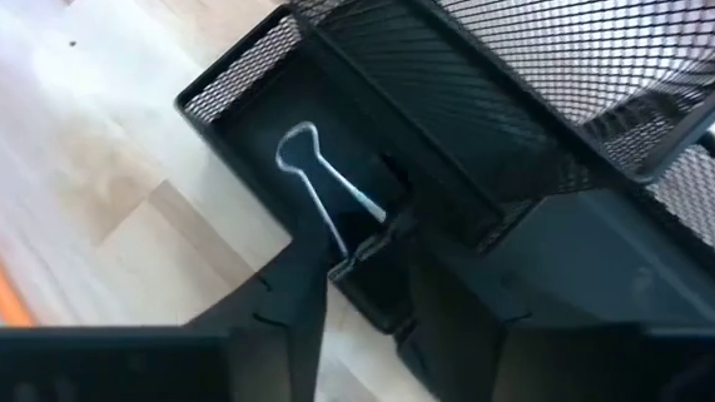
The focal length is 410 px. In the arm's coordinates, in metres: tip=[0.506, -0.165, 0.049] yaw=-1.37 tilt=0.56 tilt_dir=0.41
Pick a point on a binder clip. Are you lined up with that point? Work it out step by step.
Binder clip: at (332, 207)
Going straight down, the gripper lands at: (380, 248)
Error right in the image ≈ -0.018 m
Error up in the image ≈ 0.016 m
Image right, in the arm's axes = (cos(yaw), sin(yaw)) = (cos(-1.37), sin(-1.37)) = (0.199, -0.980)
Image up, in the arm's axes = (-sin(yaw), cos(yaw)) = (0.980, 0.199)
Move = error right · image right + error up · image up = -0.018 · (0.199, -0.980) + 0.016 · (0.980, 0.199) = (0.012, 0.021) m
Goal = tip + move = (0.506, -0.165) + (0.012, 0.021) = (0.518, -0.144) m
Length of the move = √(0.012² + 0.021²) = 0.024 m
Lined up (within 0.02 m)? 0.024 ≥ 0.02, so no
